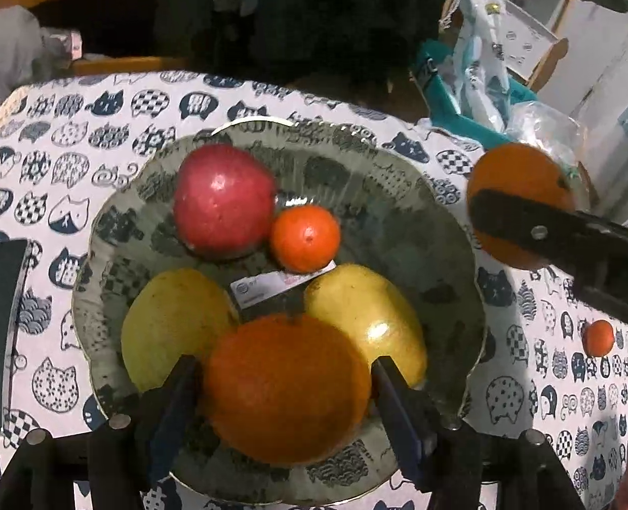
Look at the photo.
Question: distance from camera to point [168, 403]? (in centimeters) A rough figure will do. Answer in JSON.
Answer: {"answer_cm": 7}

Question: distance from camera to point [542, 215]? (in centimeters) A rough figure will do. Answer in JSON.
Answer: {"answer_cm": 9}

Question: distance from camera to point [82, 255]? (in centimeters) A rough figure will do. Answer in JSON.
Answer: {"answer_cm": 19}

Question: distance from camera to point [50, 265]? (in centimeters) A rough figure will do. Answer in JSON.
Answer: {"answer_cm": 18}

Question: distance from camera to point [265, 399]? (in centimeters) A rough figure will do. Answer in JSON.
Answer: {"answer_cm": 8}

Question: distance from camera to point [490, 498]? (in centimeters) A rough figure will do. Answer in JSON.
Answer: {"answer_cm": 14}

